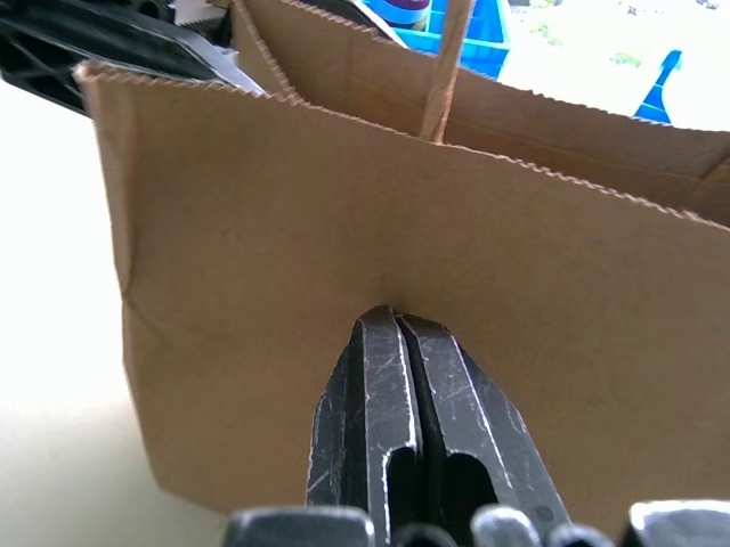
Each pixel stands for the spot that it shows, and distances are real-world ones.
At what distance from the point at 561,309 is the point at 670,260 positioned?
0.021 meters

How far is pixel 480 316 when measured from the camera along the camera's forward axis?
0.313 ft

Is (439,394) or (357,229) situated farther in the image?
(357,229)

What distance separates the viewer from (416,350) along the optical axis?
0.255ft

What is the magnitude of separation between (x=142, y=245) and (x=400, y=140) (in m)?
0.064

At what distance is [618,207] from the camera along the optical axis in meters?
0.079

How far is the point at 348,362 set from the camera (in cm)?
7.5

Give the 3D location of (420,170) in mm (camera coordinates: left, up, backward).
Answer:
(-12, 19, -84)

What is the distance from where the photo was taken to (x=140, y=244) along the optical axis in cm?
10.4

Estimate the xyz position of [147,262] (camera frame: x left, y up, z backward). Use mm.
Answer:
(49, 3, -105)

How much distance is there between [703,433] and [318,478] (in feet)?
0.297

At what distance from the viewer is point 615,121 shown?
0.412 ft

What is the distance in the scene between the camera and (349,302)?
0.330 ft

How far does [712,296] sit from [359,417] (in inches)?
2.80

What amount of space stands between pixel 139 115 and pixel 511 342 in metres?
0.088

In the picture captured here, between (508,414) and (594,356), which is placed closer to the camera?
(508,414)

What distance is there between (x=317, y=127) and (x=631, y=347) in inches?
3.01

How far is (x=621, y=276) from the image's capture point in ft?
0.279

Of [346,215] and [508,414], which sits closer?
[508,414]

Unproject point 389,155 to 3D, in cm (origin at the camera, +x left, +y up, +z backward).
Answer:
(-0.6, 2.2, -8.4)

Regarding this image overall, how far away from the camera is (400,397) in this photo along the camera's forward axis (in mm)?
64
